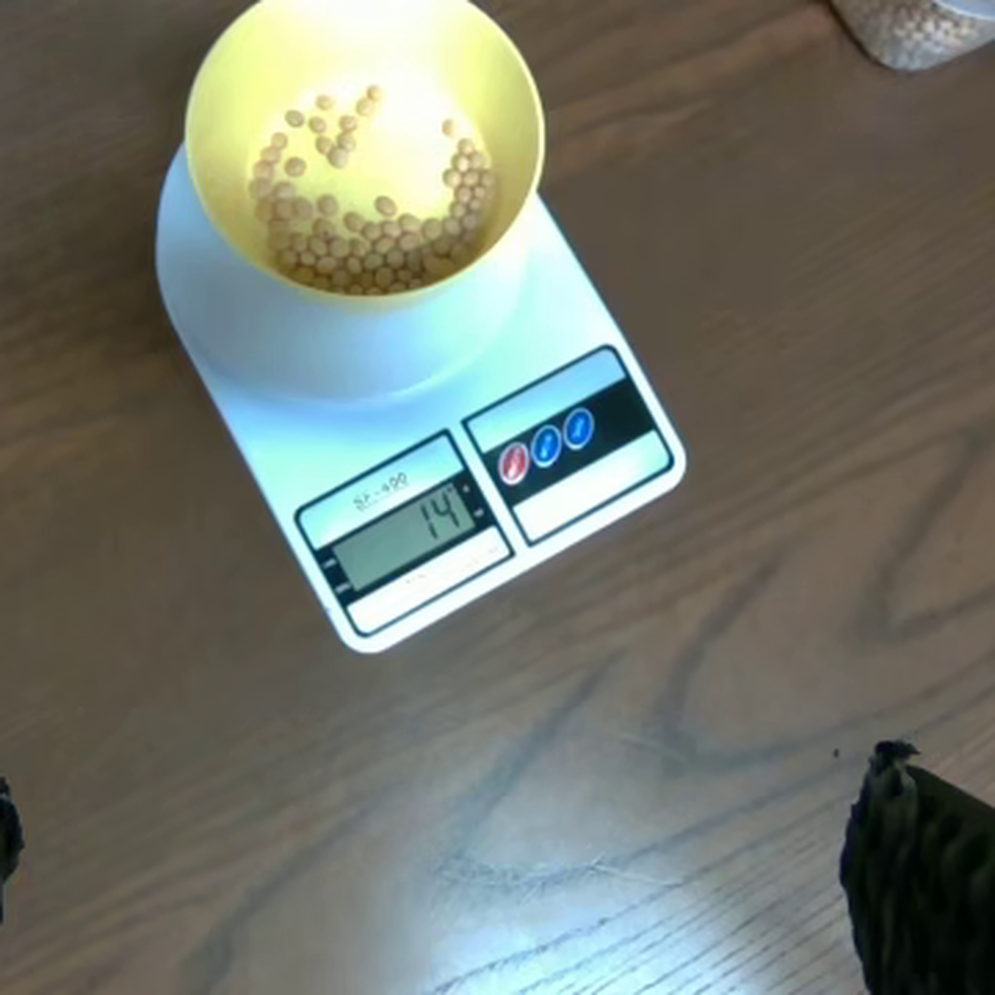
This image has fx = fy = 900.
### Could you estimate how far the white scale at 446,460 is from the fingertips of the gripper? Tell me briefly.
Around 0.253m, I'd say.

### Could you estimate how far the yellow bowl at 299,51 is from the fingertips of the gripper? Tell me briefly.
Around 0.305m, I'd say.

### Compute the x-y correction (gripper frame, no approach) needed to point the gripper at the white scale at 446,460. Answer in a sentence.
Shift 0.003m to the right and 0.066m down.

